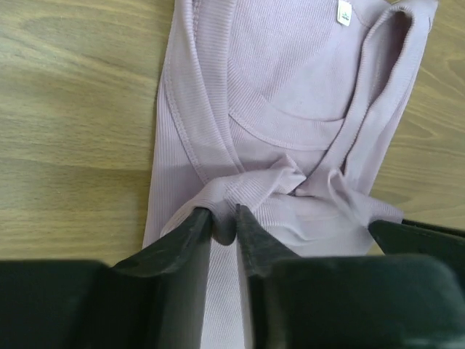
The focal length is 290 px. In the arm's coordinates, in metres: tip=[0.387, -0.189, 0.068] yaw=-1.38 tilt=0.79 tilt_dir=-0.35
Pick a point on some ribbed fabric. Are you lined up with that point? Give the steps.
Ribbed fabric: at (283, 99)
Spot straight below the gripper: (223, 209)
Error right in the image ≈ 0.065 m
Error up in the image ≈ 0.058 m
Image right, in the arm's axes = (cos(yaw), sin(yaw)) = (cos(-1.38), sin(-1.38)) = (0.190, -0.982)
Image up, in the arm's axes = (-sin(yaw), cos(yaw)) = (0.982, 0.190)
Move = error right * image right + error up * image up = 0.065 * (0.190, -0.982) + 0.058 * (0.982, 0.190) = (0.069, -0.053) m
New position = tip + move = (0.387, -0.189) + (0.069, -0.053) = (0.456, -0.242) m
Length of the move = sqrt(0.069^2 + (-0.053)^2) = 0.087 m
Lined up (within 0.02 m)? 0.087 >= 0.02, so no
